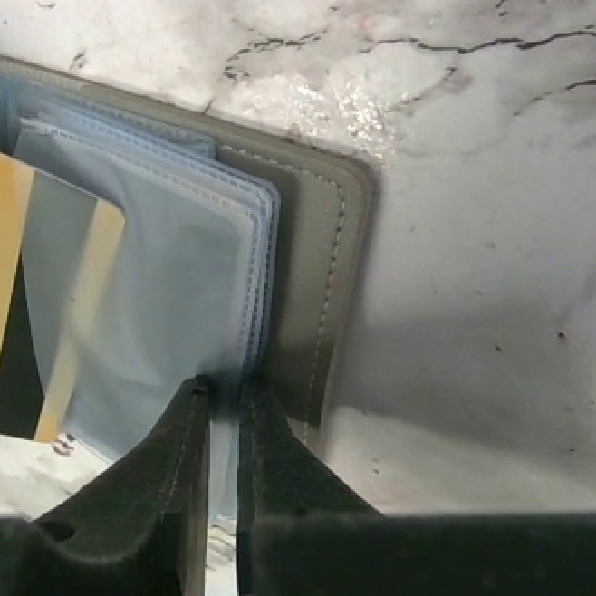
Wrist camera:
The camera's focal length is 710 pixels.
For alignment with the gold card at (11, 250), the direction of travel is left.
The approach depth from the fingertips to the gold card at (11, 250) is about 0.025 m.
